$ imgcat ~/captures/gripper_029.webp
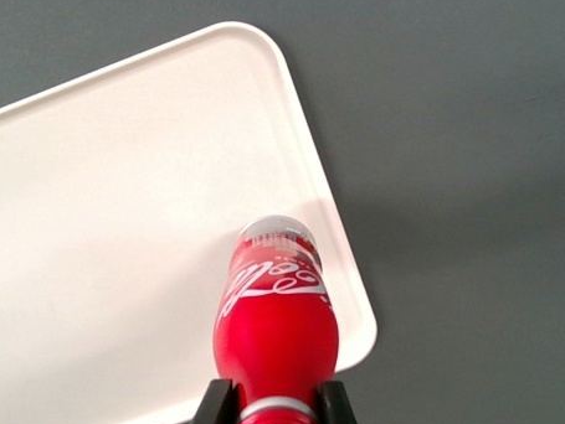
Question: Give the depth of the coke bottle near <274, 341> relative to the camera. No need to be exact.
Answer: 16 centimeters or so.

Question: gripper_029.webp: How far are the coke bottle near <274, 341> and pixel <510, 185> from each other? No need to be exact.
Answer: My estimate is 26 centimeters.

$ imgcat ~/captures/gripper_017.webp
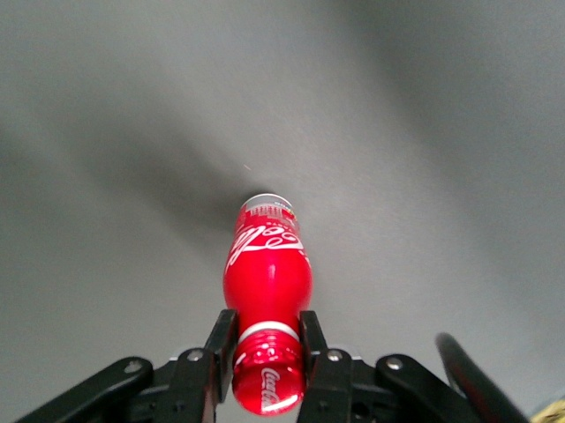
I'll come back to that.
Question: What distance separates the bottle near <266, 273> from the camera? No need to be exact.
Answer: 17 centimeters from the camera.

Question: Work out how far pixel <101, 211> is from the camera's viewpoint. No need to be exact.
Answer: It's about 29 centimeters away.

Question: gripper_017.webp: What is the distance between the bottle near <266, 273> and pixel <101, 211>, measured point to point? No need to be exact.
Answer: 19 centimeters

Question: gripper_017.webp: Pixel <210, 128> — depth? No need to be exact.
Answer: Its depth is about 29 centimeters.

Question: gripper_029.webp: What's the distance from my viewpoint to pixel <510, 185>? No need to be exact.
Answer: About 34 centimeters from the camera.

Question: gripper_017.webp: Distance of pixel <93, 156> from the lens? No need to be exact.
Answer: Pixel <93, 156> sits about 28 centimeters away.

